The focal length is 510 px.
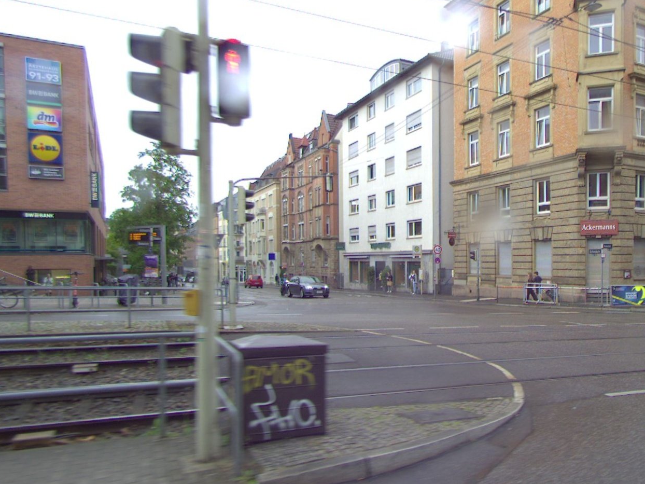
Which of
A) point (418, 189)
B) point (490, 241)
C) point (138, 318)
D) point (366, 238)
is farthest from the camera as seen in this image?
point (366, 238)

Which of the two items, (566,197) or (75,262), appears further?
(75,262)

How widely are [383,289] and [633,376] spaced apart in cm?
3679

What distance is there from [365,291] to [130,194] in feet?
62.7

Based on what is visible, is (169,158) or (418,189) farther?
(418,189)

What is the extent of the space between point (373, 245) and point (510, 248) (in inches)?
758

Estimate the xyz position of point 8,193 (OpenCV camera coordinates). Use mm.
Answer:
(-20961, -3066, 37937)

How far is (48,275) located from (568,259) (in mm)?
31428

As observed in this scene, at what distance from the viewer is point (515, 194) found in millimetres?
29558

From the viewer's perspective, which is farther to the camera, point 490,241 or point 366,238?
point 366,238

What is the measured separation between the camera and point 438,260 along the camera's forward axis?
126ft

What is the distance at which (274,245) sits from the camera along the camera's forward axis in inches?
3196

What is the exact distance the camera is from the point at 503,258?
30.9 m

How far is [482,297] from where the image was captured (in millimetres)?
29534

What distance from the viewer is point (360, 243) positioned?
50671mm

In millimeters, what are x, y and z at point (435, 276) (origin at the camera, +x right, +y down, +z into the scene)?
(8692, 2515, 38350)

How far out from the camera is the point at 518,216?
2930 cm

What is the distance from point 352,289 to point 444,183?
12587 millimetres

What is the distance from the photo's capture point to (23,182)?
38.3 m

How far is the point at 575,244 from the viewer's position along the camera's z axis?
82.6 ft

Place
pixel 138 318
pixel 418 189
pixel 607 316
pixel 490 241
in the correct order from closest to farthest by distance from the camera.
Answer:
pixel 138 318 < pixel 607 316 < pixel 490 241 < pixel 418 189

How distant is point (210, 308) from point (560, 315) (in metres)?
15.7

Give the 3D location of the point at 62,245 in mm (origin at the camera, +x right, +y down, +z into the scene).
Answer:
(-18988, 303, 40880)
